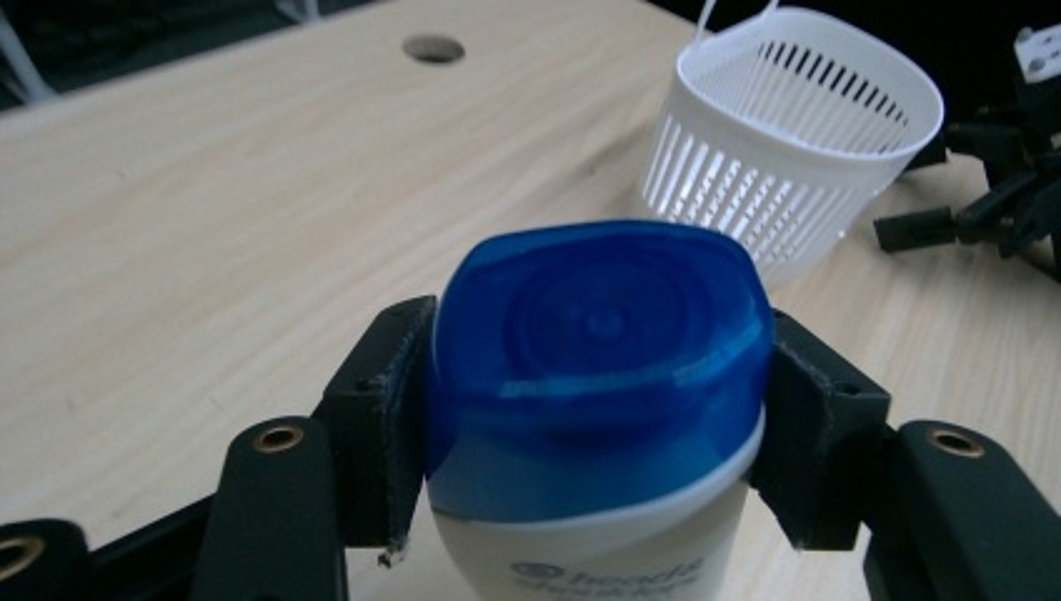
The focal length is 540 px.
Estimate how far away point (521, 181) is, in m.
0.34
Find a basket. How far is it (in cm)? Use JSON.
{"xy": [802, 116], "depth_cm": 34.7}
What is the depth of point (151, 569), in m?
0.06
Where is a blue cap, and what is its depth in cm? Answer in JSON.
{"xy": [601, 344], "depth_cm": 7.6}
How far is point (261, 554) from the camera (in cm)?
4.9
